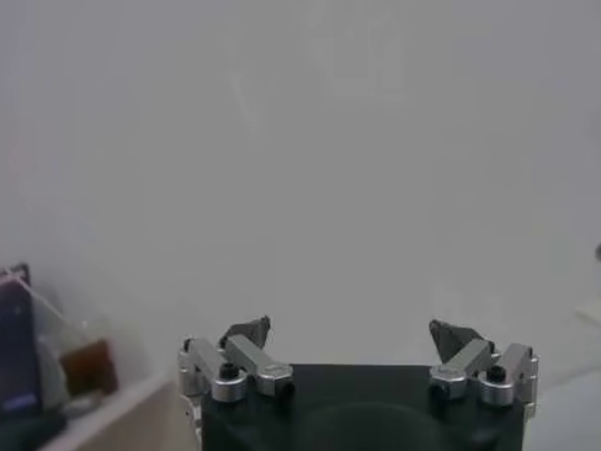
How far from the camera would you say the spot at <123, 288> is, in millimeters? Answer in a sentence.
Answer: The z-distance from the camera to the spot at <123, 288> is 724 millimeters.
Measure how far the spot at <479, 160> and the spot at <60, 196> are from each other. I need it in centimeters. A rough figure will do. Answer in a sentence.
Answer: The estimated distance from the spot at <60, 196> to the spot at <479, 160> is 71 centimeters.
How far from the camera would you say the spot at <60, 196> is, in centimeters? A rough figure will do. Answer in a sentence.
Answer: The estimated depth of the spot at <60, 196> from the camera is 74 centimeters.
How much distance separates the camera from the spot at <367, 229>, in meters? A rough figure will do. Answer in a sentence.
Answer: Looking through the camera, the spot at <367, 229> is about 0.63 meters away.
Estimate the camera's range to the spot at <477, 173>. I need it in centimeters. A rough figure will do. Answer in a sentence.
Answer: Seen from the camera, the spot at <477, 173> lies at a depth of 60 centimeters.
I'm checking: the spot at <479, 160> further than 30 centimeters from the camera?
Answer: yep
